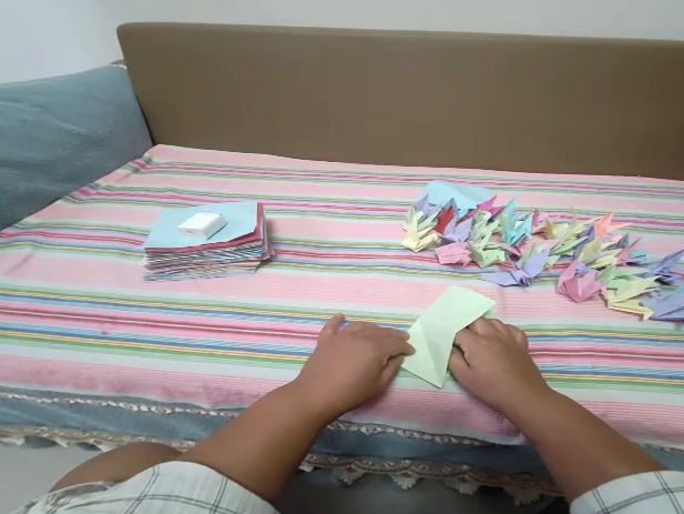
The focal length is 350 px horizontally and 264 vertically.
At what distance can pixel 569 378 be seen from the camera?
1.136 feet

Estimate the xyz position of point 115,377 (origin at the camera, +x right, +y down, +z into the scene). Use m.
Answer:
(-0.233, 0.164, 0.419)

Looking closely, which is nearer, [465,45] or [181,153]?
[465,45]

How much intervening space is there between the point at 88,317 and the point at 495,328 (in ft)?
1.520

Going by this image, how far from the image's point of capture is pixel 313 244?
2.037 ft

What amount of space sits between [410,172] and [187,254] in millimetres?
426

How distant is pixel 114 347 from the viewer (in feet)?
1.420

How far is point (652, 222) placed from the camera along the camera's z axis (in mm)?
580

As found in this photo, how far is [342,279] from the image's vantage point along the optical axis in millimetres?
483

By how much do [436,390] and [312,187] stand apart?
468 millimetres

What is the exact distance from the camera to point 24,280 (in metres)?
0.523

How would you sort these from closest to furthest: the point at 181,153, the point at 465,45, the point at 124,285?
the point at 124,285 < the point at 465,45 < the point at 181,153

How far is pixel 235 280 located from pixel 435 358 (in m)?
0.288

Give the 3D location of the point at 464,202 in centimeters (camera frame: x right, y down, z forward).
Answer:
(22.8, -13.2, 62.3)

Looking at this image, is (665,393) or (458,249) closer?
(665,393)

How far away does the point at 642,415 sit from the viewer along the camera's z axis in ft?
1.066

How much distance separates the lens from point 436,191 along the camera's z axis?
0.661 m

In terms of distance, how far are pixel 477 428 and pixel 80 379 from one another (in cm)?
42.3

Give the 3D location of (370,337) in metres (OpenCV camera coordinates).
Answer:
(0.028, 0.099, 0.341)

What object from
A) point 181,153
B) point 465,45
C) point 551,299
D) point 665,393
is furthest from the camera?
point 181,153

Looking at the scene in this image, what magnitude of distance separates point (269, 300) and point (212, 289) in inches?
3.30

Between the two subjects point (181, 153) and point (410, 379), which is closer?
point (410, 379)

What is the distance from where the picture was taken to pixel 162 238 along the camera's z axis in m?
0.483
